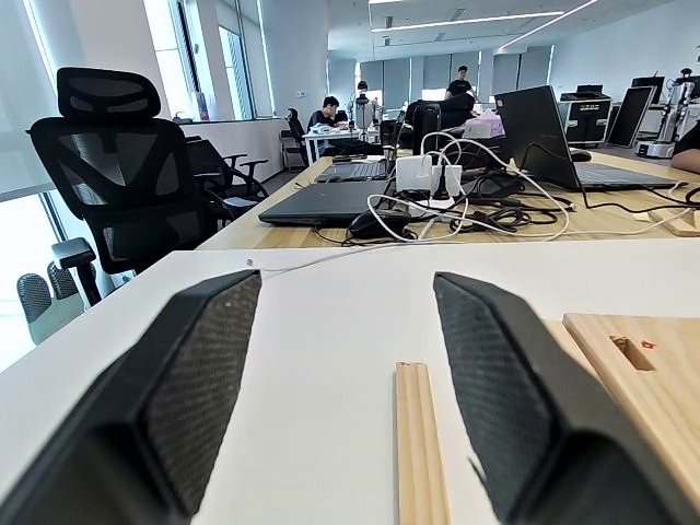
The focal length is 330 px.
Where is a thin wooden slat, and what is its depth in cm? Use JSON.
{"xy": [421, 476], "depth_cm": 17.5}
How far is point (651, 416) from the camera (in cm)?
18.0
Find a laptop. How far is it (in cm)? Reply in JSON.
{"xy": [528, 112], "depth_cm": 84.8}
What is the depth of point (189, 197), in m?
1.368
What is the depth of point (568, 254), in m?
0.436
